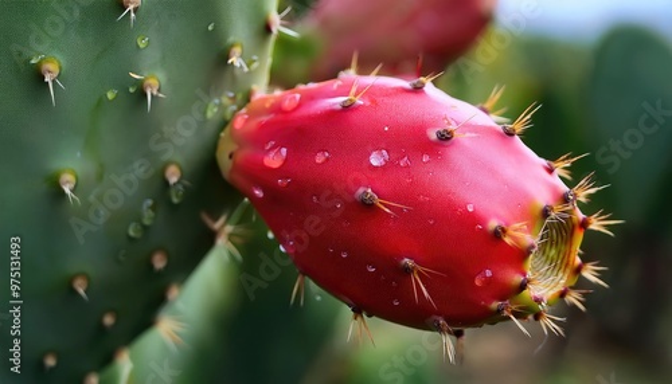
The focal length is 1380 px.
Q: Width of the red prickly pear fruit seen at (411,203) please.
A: I'd say 1.7 inches.
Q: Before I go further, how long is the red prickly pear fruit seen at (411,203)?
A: Estimated 3.0 inches.
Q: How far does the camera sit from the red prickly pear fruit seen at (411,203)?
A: Roughly 9.8 inches.
